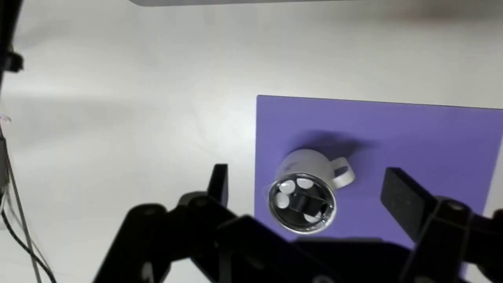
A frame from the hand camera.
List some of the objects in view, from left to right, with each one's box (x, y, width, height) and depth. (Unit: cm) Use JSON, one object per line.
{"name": "purple mat", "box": [255, 96, 248, 151], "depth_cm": 39.7}
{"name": "white mug", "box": [268, 149, 87, 85], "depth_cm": 36.7}

